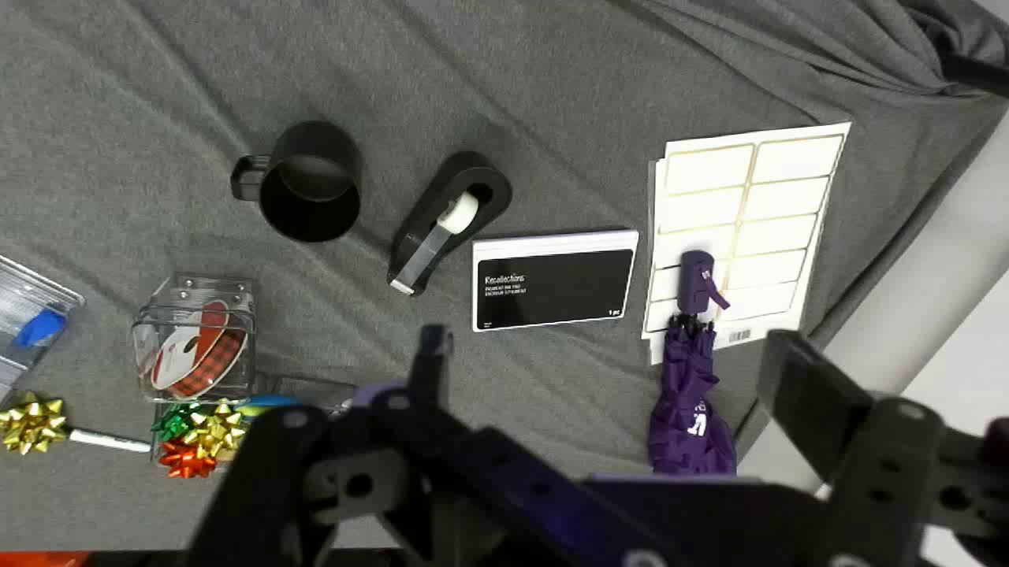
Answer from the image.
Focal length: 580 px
Can you estimate how far the tape dispenser at (x=449, y=220) is from the gold bow at (x=34, y=423)? Use centimeters. Number only. 52.7
Give an estimate of the distance between the black box at (x=554, y=280) and the purple umbrella at (x=690, y=393). Use centimeters. Number only. 27.8
What's the camera's distance to the tape dispenser? Use centimeters. Number only. 59.2
What's the real length of the black box, longest dimension? Use centimeters. Number only. 19.8
between the black box and the purple umbrella which is further from camera purple umbrella
